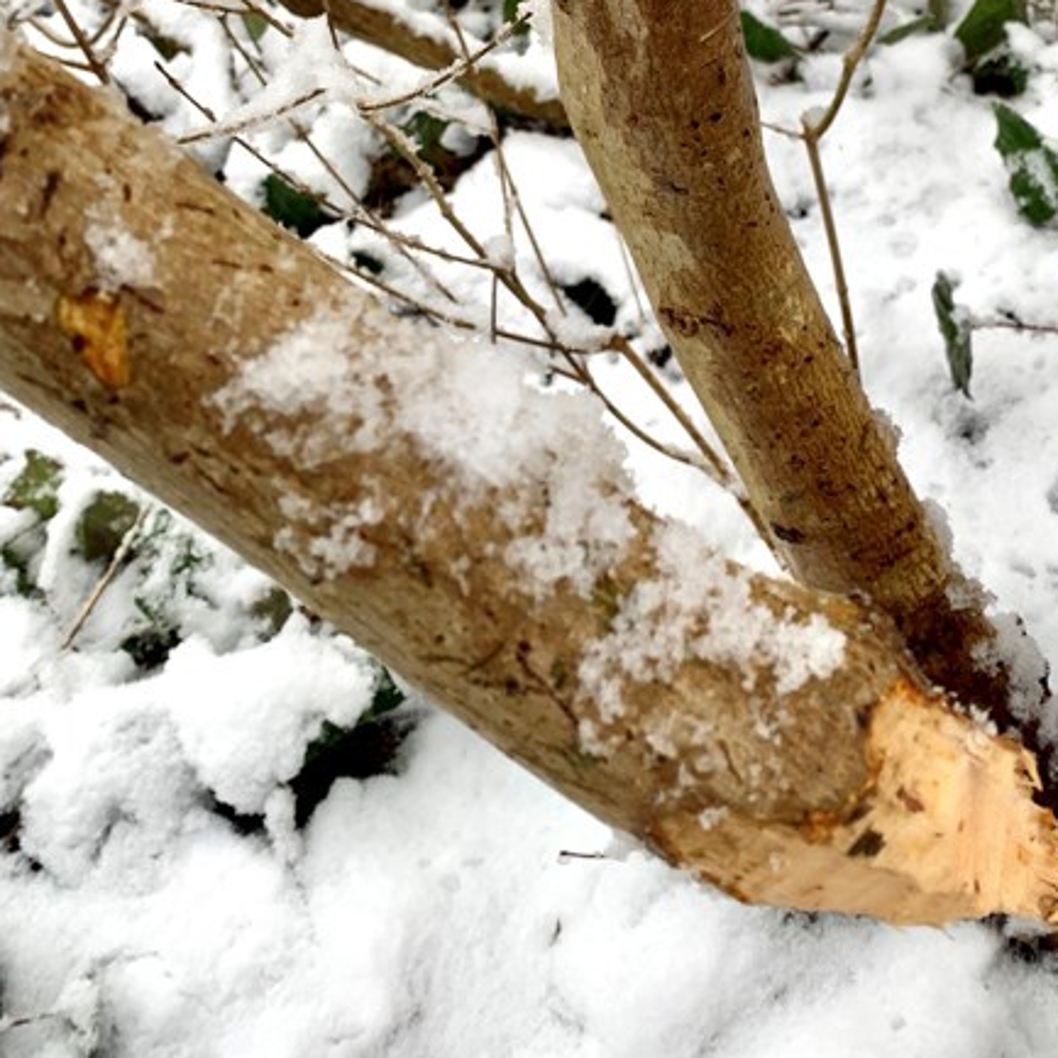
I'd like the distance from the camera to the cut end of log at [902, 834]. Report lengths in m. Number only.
0.471
